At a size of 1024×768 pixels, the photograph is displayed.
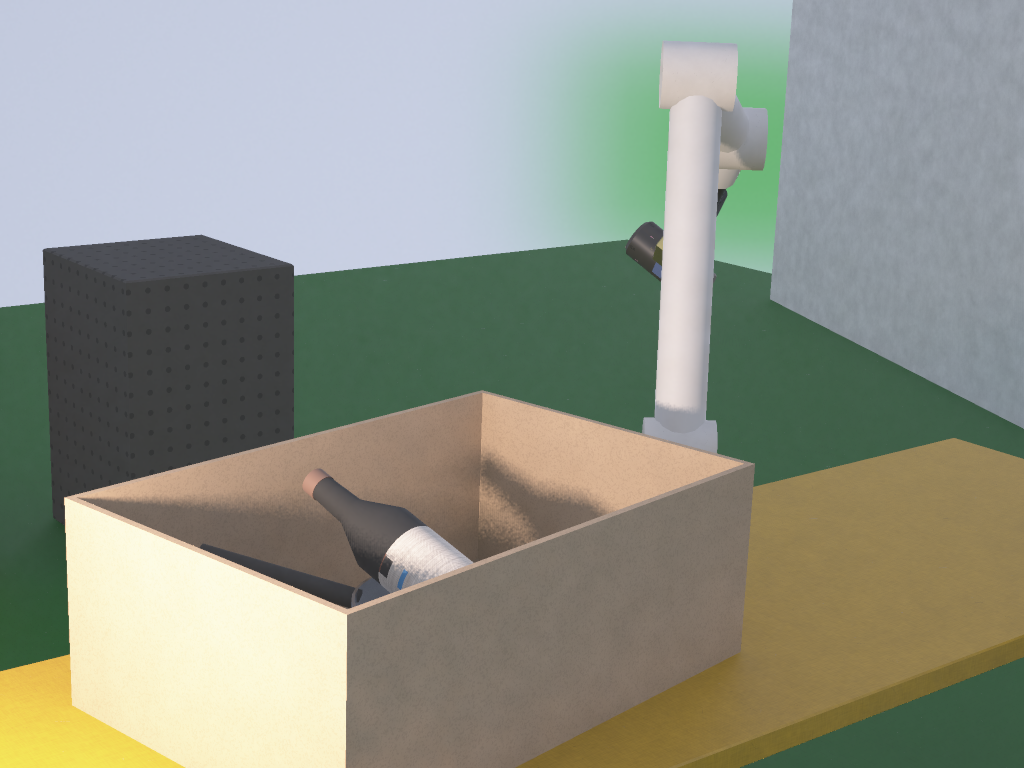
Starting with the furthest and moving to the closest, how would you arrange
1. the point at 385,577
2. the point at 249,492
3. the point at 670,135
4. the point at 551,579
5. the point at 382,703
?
1. the point at 670,135
2. the point at 249,492
3. the point at 385,577
4. the point at 551,579
5. the point at 382,703

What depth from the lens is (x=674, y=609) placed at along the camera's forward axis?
68.06 inches

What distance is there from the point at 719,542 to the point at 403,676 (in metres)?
0.475

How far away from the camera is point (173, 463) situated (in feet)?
11.985

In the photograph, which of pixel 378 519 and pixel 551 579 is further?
pixel 378 519

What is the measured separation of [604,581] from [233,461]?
16.57 inches

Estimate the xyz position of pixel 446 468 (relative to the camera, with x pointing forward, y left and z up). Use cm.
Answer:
(201.2, 7.9, -10.3)

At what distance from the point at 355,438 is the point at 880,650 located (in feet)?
2.096

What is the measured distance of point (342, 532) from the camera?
1.898 m

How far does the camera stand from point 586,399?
5191 mm

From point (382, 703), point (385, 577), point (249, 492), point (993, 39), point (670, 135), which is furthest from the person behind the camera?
point (993, 39)

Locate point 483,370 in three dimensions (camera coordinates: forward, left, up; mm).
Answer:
(5496, 94, 45)

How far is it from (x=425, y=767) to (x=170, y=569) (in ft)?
0.961

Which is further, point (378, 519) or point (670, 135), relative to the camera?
point (670, 135)

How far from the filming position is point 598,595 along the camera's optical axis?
1.620 meters

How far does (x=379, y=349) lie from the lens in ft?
18.782

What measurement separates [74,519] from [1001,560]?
3.942ft

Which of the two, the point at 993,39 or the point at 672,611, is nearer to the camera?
the point at 672,611

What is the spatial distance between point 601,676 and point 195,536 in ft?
1.468

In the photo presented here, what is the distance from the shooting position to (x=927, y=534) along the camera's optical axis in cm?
224.7

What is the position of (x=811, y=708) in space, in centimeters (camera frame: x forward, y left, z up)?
(171.7, -31.0, -33.6)

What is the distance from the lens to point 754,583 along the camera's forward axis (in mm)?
2051

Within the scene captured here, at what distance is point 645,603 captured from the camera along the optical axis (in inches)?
66.35
